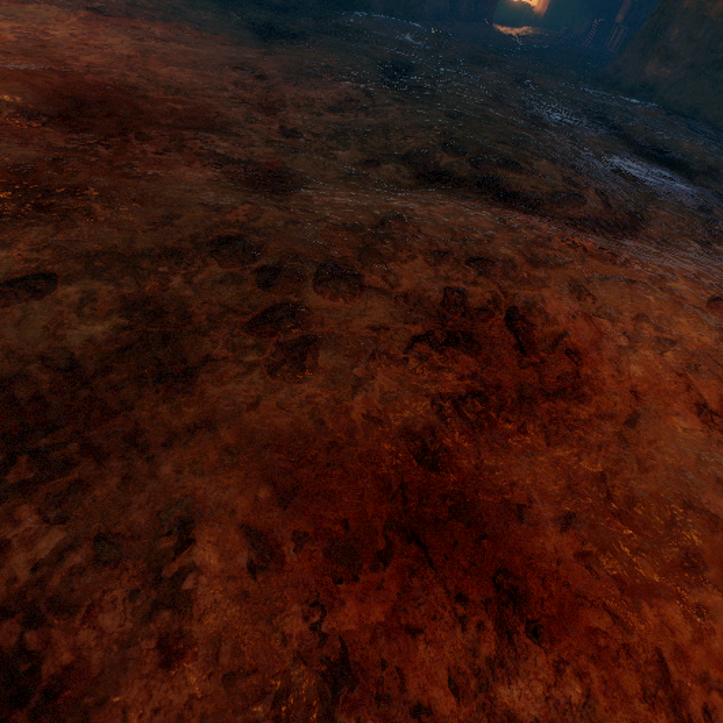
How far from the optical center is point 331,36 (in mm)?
6061

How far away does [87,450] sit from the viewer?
1.08 m

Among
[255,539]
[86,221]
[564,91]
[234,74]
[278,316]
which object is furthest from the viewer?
[564,91]

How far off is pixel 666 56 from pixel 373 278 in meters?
8.45

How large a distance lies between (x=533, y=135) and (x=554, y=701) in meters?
4.06

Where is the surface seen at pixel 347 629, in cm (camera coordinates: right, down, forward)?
(-3, 56, 95)

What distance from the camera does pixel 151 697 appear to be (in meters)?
0.82

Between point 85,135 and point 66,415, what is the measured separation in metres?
1.95

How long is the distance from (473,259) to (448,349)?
616mm

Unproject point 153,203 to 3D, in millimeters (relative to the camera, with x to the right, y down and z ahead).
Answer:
(-908, -690, 1823)

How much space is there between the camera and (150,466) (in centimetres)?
109

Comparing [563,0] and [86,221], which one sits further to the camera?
[563,0]

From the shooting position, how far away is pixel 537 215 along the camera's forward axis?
2817mm

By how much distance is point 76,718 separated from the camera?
0.78 metres

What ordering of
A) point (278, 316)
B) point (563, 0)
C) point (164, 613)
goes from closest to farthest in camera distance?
point (164, 613) → point (278, 316) → point (563, 0)

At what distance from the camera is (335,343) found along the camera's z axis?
149 cm

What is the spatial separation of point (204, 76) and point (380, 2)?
7636 millimetres

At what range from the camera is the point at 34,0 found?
412cm

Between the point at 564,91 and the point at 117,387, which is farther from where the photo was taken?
the point at 564,91

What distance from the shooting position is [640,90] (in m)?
7.36

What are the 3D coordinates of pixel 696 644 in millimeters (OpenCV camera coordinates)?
(821, 692, 1151)

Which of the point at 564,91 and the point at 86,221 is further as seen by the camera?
the point at 564,91

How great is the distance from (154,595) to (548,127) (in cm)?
519
